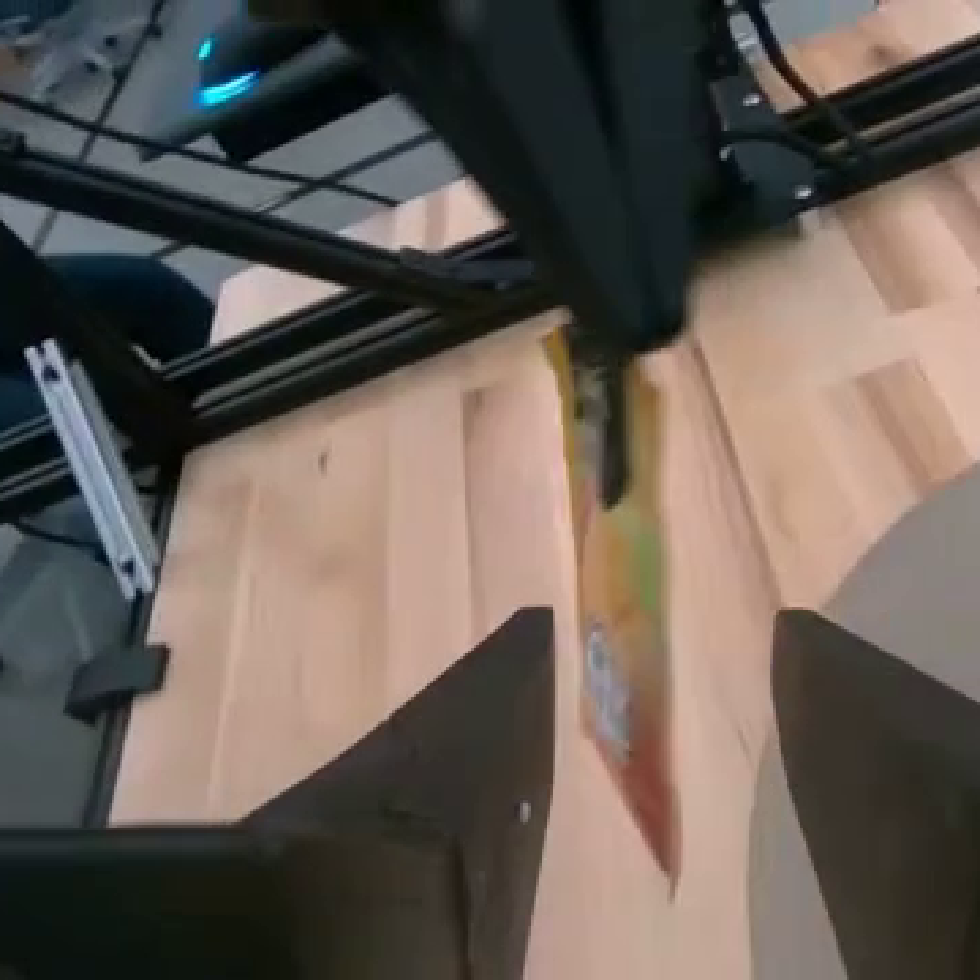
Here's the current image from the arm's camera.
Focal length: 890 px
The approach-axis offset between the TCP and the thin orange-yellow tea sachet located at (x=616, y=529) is 1.2 cm.
